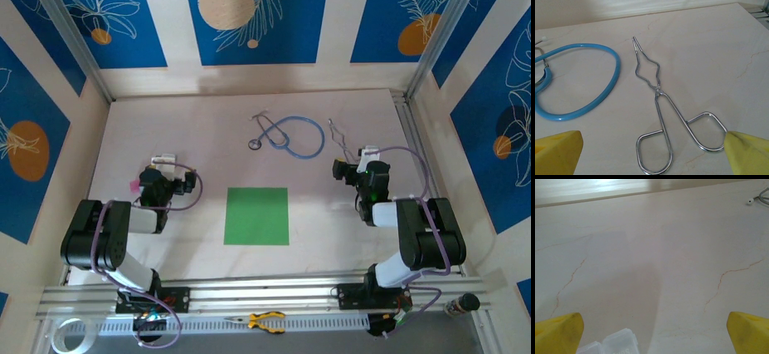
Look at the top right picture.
From where the picture was taken, the glossy blue stethoscope at [617, 65] is about 25.9 cm away.
The left/right gap between the gripper fingers and the glossy blue stethoscope at [617, 65] measures 6.4 cm left.
